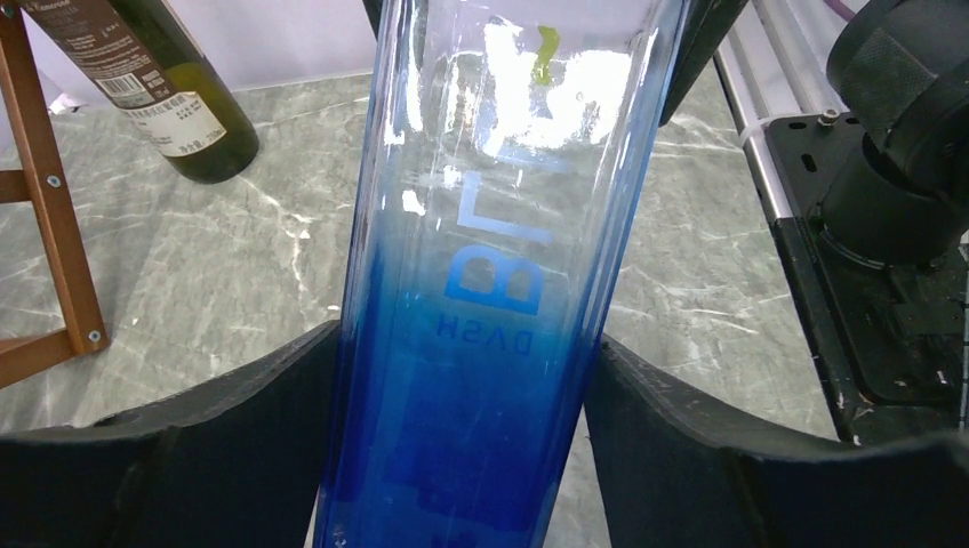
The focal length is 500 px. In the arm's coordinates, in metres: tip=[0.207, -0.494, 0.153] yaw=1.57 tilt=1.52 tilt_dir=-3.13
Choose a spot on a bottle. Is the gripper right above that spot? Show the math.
Bottle: at (491, 285)
Going straight down, the gripper lands at: (463, 334)
Error right in the image ≈ 0.017 m
Error up in the image ≈ -0.016 m (measured parallel to the ground, though from here the point appears above the landing spot)
Image right, in the arm's axes = (cos(yaw), sin(yaw)) = (cos(1.57), sin(1.57)) = (0.001, 1.000)
Image up, in the arm's axes = (-sin(yaw), cos(yaw)) = (-1.000, 0.001)
Move = error right × image right + error up × image up = 0.017 × (0.001, 1.000) + (-0.016) × (-1.000, 0.001) = (0.016, 0.017) m
Target = tip + move = (0.207, -0.494) + (0.016, 0.017) = (0.223, -0.477) m
Length of the move = √(0.016² + 0.017²) = 0.023 m
Lined up (within 0.02 m)? 0.023 ≥ 0.02, so no
